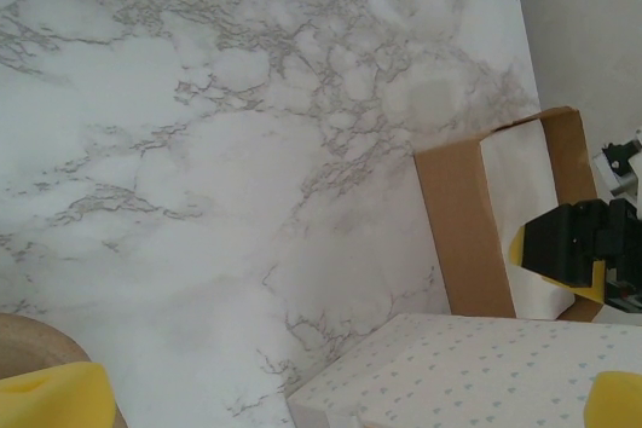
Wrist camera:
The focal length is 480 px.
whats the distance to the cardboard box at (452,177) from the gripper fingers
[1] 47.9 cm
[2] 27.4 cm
2
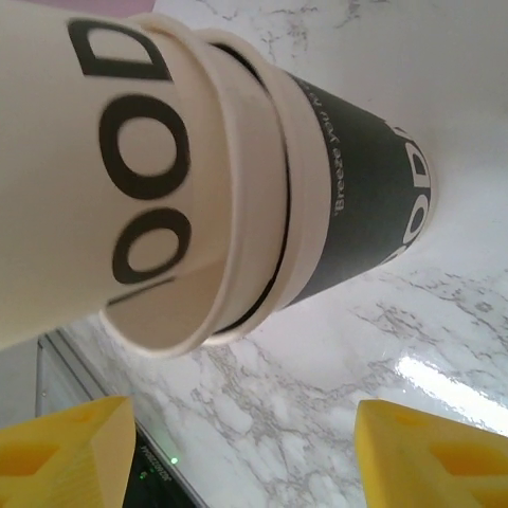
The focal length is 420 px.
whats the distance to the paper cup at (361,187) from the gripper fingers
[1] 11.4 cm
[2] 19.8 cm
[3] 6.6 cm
3
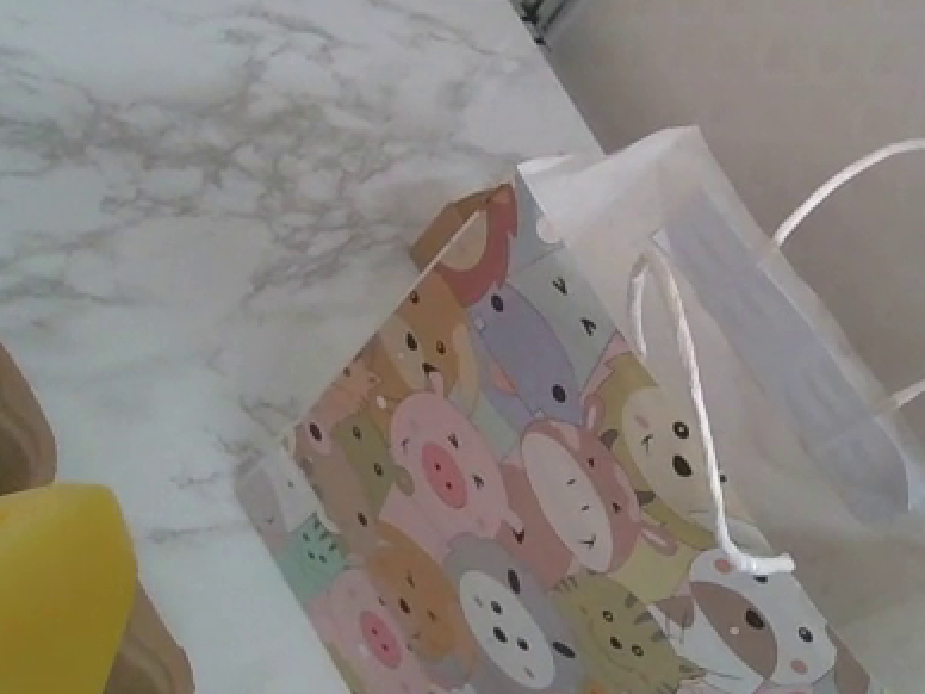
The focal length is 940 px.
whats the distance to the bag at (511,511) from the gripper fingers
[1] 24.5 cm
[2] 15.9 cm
1
